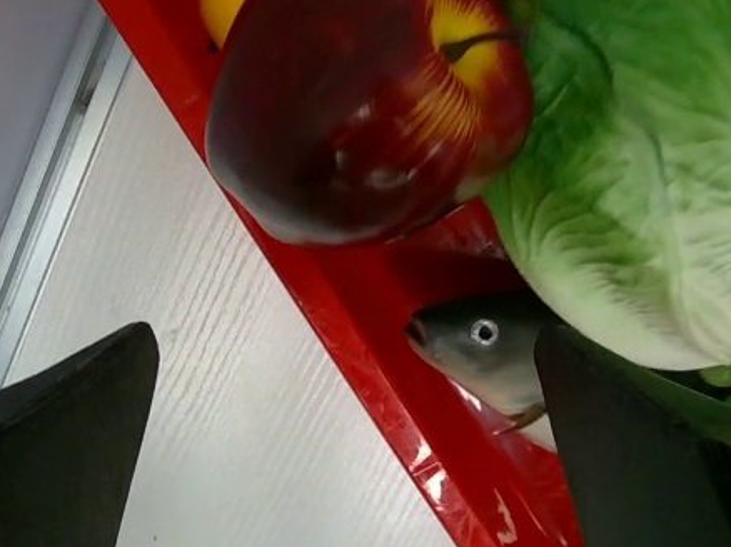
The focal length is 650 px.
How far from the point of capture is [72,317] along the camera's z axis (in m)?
0.296

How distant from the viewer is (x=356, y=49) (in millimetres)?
143

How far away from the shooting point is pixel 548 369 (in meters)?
0.148

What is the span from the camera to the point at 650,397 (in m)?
0.102

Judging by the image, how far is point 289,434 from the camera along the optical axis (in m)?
0.305

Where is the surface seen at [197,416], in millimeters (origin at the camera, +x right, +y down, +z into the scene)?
(-78, 67, 304)

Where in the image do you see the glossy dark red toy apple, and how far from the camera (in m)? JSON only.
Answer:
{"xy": [357, 89], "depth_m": 0.144}

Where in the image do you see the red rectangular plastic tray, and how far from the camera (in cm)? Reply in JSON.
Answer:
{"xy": [368, 316], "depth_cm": 22.5}

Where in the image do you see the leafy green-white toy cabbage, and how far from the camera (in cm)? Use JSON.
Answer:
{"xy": [660, 190], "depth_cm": 18.5}

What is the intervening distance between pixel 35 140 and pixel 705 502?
0.286 metres

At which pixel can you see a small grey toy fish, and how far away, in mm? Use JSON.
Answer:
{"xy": [483, 347], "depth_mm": 238}

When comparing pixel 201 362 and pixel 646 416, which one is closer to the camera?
pixel 646 416

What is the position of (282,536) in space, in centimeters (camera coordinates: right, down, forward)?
(-4.0, 12.7, 31.7)

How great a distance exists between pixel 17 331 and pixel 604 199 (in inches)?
10.26

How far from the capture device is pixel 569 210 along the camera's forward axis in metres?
0.193

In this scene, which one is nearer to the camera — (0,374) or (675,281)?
(675,281)

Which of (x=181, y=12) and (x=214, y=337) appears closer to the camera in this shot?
(x=181, y=12)

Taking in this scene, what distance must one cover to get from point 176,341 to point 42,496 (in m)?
0.205

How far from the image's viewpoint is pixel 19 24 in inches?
9.38

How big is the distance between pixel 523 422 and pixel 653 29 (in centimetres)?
14.6

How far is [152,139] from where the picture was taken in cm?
27.8

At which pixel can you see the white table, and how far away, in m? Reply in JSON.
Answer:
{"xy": [242, 489], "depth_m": 0.312}
